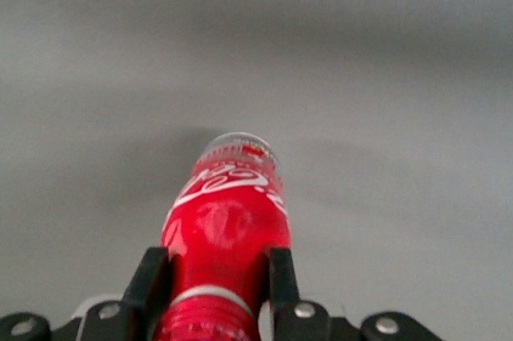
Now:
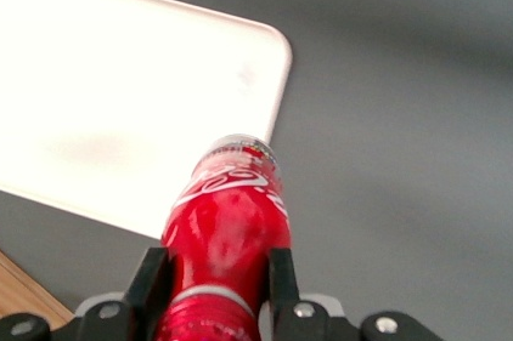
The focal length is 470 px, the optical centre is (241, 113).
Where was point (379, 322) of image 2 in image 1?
on the gripper
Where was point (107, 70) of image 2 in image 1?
out of view
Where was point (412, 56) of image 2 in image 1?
[130, 34]
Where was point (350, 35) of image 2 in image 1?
[46, 16]
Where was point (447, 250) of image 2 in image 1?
hidden
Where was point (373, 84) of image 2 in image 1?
[87, 76]
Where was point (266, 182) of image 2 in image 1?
moved
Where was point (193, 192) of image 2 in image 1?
moved
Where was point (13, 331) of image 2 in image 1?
on the gripper
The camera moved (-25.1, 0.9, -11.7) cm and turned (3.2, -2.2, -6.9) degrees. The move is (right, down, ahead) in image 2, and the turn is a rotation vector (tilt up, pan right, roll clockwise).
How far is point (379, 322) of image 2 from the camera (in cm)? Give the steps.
In image 1: it moves with the camera, so can't triangulate
Depth by eye: about 10.2 cm
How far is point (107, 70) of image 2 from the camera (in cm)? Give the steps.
In image 1: out of view, so can't triangulate
Depth by eye: about 52.8 cm
